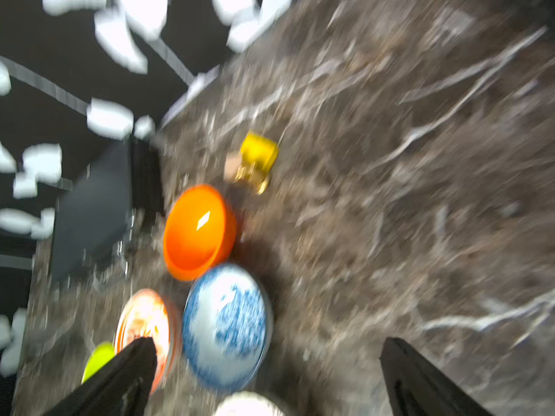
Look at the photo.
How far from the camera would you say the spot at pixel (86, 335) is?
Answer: around 442mm
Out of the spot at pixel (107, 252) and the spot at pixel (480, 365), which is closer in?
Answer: the spot at pixel (480, 365)
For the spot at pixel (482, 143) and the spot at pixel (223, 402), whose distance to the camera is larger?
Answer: the spot at pixel (223, 402)
